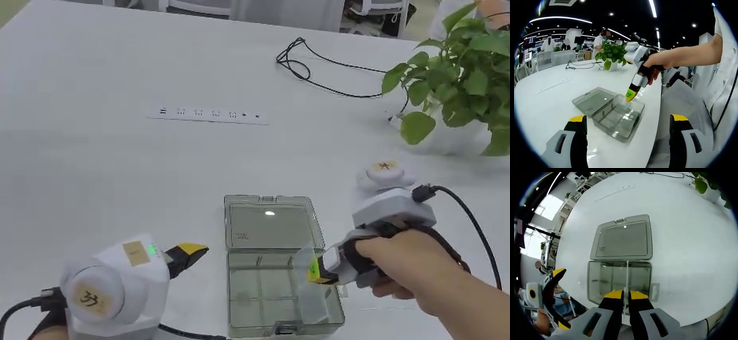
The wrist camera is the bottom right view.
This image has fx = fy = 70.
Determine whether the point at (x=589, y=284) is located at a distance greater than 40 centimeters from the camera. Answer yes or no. No.
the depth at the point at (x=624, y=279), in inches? 7.2 inches.
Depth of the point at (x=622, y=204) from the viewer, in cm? 23.7 centimeters.
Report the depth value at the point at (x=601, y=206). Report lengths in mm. 291 millimeters.
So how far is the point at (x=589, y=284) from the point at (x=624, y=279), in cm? 9.9 centimeters.
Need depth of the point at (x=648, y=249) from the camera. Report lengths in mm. 142 millimeters.
